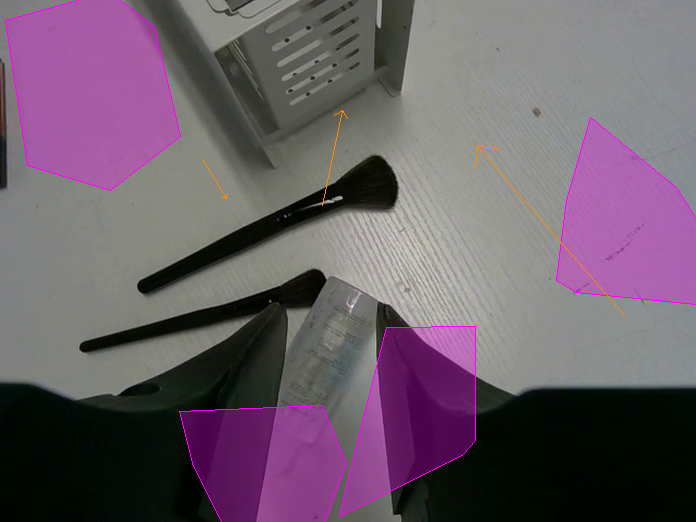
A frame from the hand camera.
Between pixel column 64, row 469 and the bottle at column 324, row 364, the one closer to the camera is pixel column 64, row 469.
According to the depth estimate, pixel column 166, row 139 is 31 cm from the camera.
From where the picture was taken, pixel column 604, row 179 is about 29 cm away.
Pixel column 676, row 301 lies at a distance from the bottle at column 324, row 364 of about 24 cm.
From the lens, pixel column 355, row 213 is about 30 cm away.
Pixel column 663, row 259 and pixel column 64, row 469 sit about 34 cm from each other.
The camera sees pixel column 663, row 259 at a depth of 28 cm.
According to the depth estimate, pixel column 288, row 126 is 29 cm from the camera.
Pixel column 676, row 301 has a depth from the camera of 28 cm.
